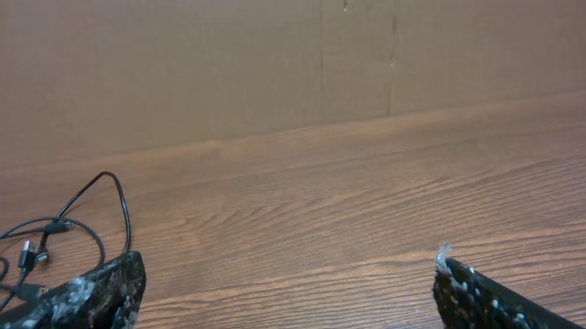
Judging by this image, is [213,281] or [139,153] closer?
[213,281]

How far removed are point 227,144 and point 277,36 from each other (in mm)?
227

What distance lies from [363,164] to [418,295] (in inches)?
9.62

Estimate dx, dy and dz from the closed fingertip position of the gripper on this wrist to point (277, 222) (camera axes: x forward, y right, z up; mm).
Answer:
(277, -19, -38)

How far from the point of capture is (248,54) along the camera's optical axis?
55.3 centimetres

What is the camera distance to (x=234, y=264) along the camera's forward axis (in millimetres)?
320

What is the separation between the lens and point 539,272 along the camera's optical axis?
27.9 centimetres

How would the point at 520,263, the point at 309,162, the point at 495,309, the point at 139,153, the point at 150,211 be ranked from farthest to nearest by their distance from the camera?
the point at 139,153, the point at 309,162, the point at 150,211, the point at 520,263, the point at 495,309

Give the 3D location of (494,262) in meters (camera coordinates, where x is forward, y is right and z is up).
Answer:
(0.292, 0.199, -0.097)

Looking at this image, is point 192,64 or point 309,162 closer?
point 309,162

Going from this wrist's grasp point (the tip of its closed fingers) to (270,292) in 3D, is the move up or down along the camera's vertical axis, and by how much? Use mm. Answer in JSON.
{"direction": "down", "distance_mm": 89}

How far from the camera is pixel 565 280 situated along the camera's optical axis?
0.270m

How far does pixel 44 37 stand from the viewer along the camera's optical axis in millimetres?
491

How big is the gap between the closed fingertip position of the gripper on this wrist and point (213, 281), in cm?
23.8

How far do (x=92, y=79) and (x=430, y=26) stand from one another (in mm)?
644

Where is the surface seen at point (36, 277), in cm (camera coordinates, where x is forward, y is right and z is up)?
(32.6, -28.5, -12.5)

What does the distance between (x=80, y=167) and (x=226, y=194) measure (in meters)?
0.331

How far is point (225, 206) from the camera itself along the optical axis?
411 mm

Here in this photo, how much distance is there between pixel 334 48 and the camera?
57.3cm

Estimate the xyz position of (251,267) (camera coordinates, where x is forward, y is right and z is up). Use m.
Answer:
(0.314, -0.045, -0.108)

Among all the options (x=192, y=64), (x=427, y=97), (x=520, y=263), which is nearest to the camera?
(x=520, y=263)

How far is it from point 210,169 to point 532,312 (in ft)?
1.592

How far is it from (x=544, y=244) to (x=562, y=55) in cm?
58.4

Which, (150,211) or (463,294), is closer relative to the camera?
(463,294)

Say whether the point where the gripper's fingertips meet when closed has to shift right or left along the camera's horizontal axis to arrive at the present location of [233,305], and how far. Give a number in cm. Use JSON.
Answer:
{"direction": "left", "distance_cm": 5.6}

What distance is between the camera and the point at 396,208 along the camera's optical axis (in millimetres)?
376

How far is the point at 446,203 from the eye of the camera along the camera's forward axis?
0.377 m
